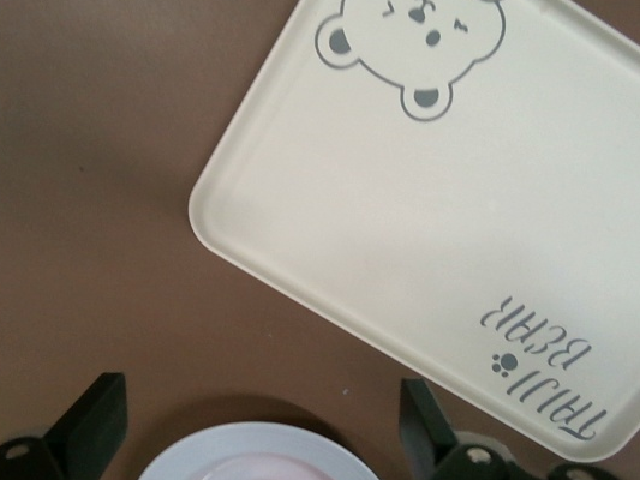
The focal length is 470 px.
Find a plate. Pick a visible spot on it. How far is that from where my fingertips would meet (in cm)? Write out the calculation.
Where the fingertips would meet: pixel (263, 403), depth: about 16.4 cm
Plate: pixel (229, 467), depth: about 36.8 cm
Ahead = object depth - fingertip depth = 36.8 - 16.4 = 20.4 cm
Right of the fingertips: about -4.0 cm
Down from the fingertips: about 12.9 cm
Straight-line distance = sqrt(ahead^2 + right^2 + down^2) = sqrt(20.4^2 + (-4.0)^2 + 12.9^2) = 24.5 cm
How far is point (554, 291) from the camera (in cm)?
34.0
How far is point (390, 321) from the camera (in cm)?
35.0
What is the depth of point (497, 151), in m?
0.323
